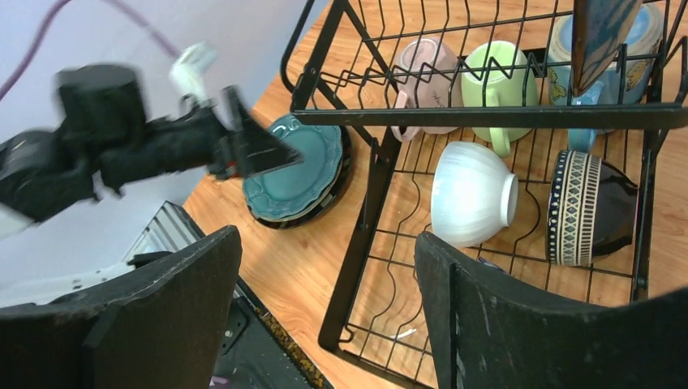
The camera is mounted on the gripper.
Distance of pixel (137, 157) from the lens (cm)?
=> 35.6 cm
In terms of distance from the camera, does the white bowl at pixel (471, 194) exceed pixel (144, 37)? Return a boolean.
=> false
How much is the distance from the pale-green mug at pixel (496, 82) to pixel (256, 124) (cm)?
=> 25.7 cm
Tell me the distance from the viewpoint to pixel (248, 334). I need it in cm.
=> 54.0 cm
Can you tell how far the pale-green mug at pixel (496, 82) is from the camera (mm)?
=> 353 mm
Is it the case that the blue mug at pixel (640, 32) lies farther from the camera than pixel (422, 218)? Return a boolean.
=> false
